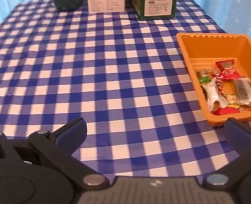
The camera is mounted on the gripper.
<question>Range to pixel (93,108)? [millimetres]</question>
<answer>Approx. 425 millimetres</answer>
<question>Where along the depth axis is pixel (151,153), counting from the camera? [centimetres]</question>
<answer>Approx. 35.8 centimetres</answer>
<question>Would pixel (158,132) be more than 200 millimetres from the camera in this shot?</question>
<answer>Yes</answer>
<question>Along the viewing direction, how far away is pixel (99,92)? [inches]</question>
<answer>Approx. 17.9 inches</answer>
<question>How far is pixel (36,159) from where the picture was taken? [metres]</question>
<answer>Approx. 0.090 metres</answer>
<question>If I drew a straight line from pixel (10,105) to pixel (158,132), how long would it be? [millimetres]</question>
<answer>Approx. 323 millimetres</answer>
